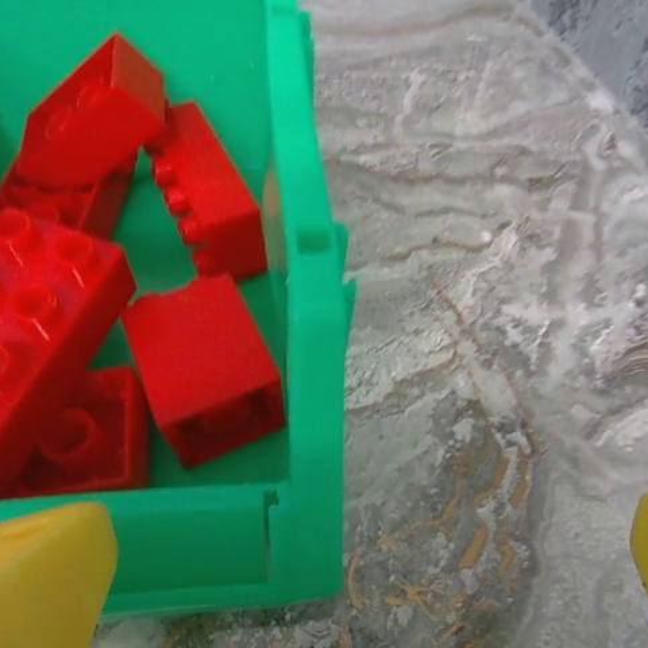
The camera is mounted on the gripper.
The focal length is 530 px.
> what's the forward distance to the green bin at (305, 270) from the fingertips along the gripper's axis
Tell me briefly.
That'd be 1.0 in.
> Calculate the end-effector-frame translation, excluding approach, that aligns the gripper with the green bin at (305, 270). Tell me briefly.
Adjust 0.5 in to the left and 1.5 in up.
